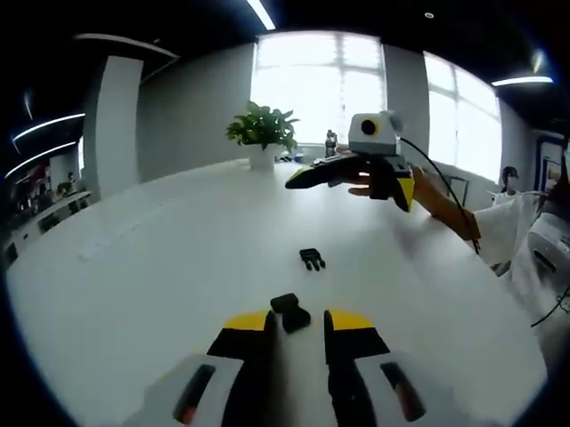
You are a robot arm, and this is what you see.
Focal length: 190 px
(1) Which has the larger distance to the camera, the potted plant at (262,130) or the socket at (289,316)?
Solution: the potted plant
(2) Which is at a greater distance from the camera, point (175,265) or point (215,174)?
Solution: point (215,174)
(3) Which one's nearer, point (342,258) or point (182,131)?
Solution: point (342,258)
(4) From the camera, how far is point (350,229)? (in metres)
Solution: 0.274m
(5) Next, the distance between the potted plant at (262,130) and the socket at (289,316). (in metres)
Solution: 0.913m
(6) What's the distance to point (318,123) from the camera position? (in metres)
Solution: 2.107m
